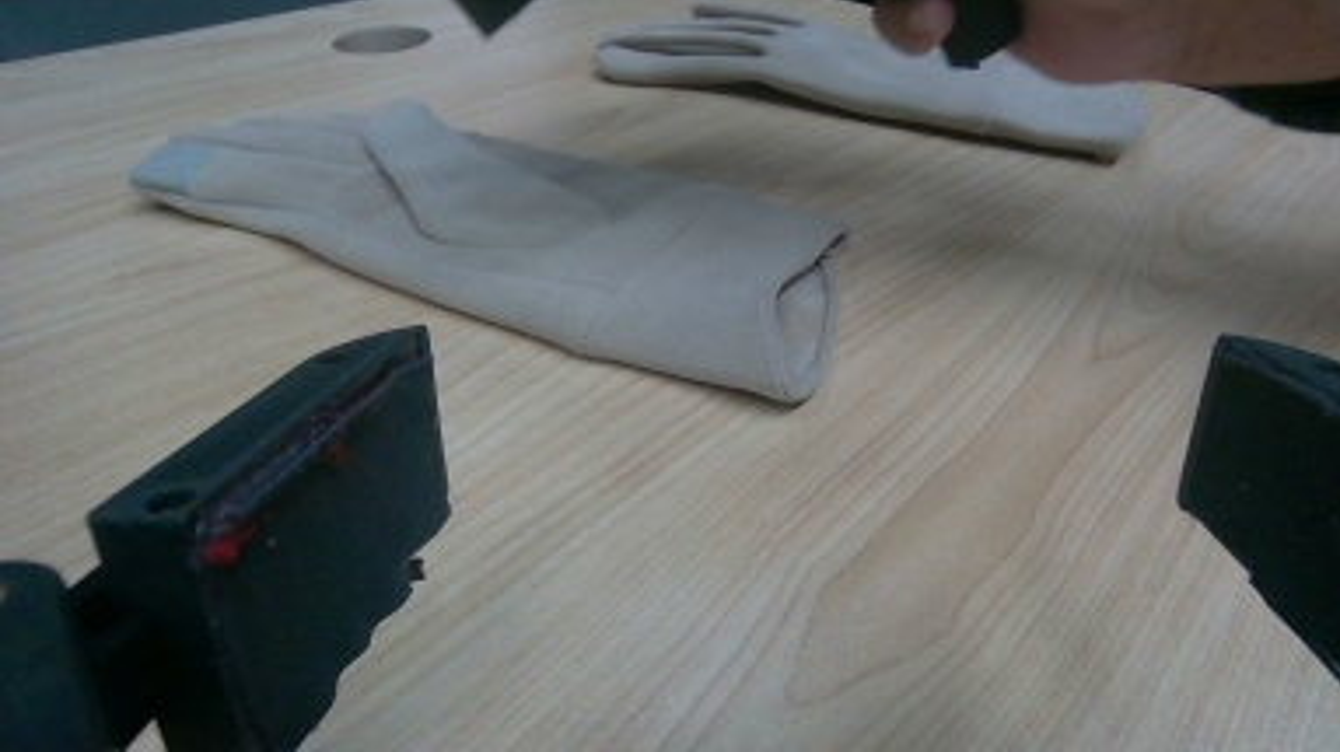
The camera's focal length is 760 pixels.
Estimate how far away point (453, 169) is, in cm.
25.3
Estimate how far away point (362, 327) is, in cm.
20.9
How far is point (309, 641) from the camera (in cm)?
6.7
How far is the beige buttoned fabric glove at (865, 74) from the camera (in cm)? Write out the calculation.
Actual span ≈ 24.5 cm
Opposite edges: (613, 34), (1141, 119)
Span in the image = √((1141 - 613)² + (119 - 34)²) = 535 px
Depth = focal length · actual span / span in the image = 760 · 24.5 / 535 = 34.8 cm
